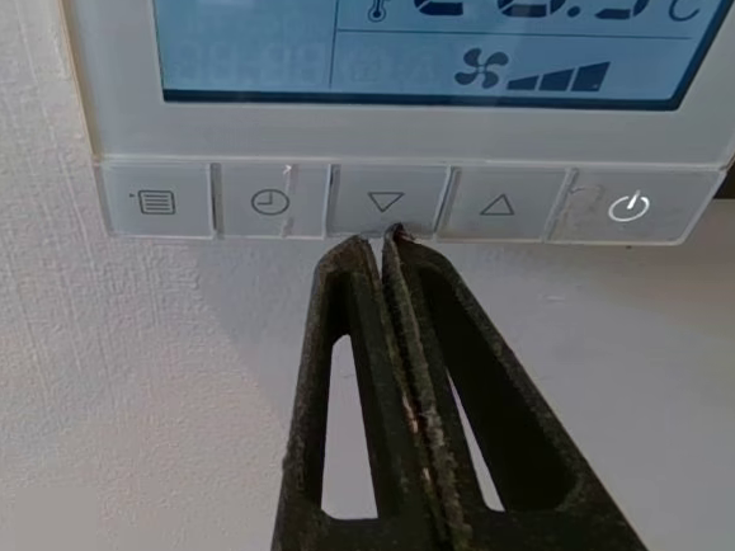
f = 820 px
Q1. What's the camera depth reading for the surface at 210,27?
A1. In camera coordinates, the surface at 210,27 has a depth of 9.4 centimetres.

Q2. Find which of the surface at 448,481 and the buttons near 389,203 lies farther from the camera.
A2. Seen from the camera, of the surface at 448,481 and the buttons near 389,203 the further one is the buttons near 389,203.

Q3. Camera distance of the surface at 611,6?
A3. The estimated depth of the surface at 611,6 from the camera is 9.6 centimetres.

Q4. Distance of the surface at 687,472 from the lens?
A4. The camera sees the surface at 687,472 at a depth of 23.2 centimetres.

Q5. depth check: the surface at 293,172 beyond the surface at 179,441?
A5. no

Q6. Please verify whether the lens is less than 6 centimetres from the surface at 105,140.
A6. no

